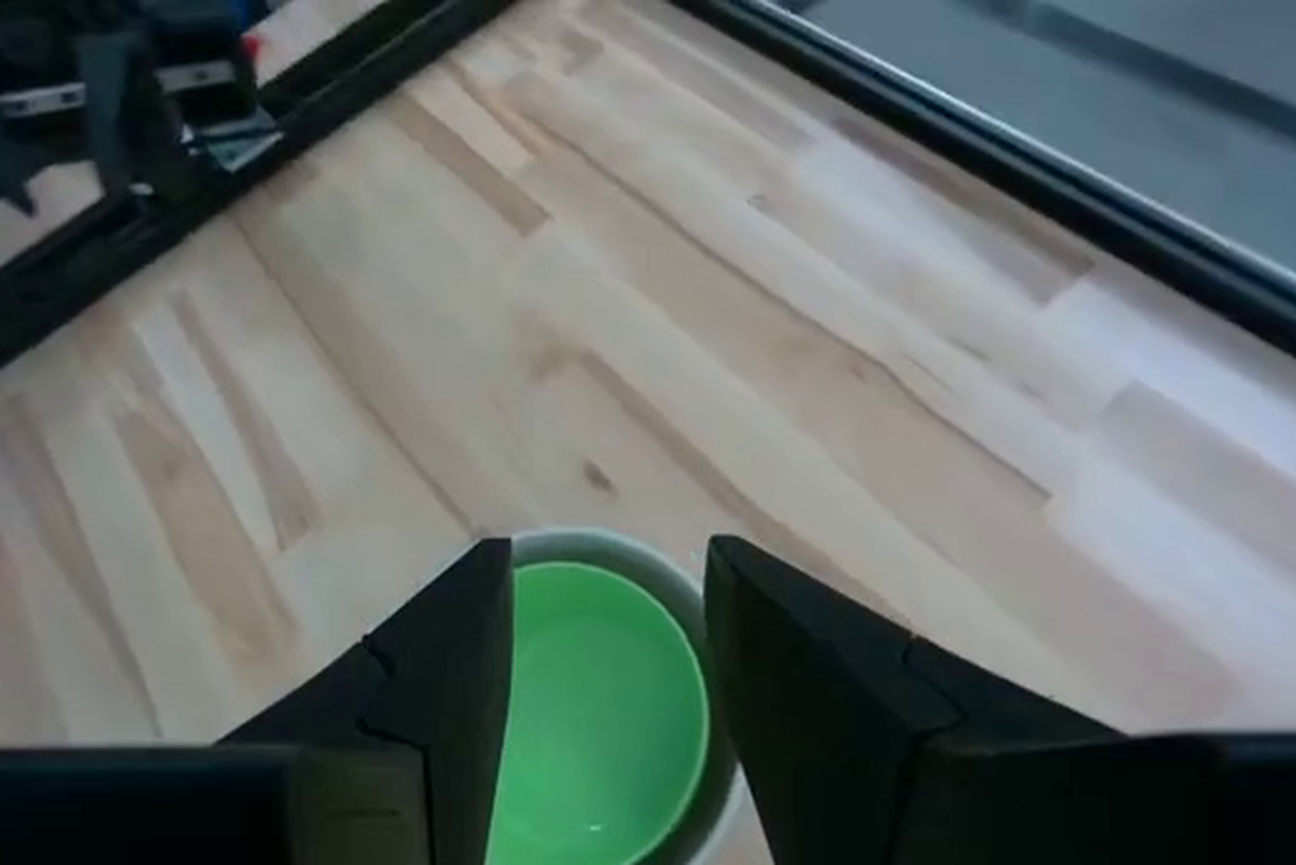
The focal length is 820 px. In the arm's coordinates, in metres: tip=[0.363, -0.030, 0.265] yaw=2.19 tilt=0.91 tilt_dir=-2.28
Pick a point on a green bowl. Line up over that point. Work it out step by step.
Green bowl: pixel (609, 719)
Going straight down, the gripper lands at: (769, 800)
Gap right in the picture ~ -0.064 m
Gap up in the picture ~ 0.033 m
Picture right, in the arm's axes = (cos(yaw), sin(yaw)) = (cos(2.19), sin(2.19)) = (-0.580, 0.814)
Picture up, in the arm's axes = (-sin(yaw), cos(yaw)) = (-0.814, -0.580)
Move = gap right * picture right + gap up * picture up = -0.064 * (-0.580, 0.814) + 0.033 * (-0.814, -0.580) = (0.010, -0.071) m
Goal = tip + move = (0.363, -0.030) + (0.010, -0.071) = (0.373, -0.101) m
Distance to move = sqrt(0.010**2 + (-0.071)**2) = 0.072 m
Lined up before the move (within 0.02 m)? 0.072 >= 0.02, so no
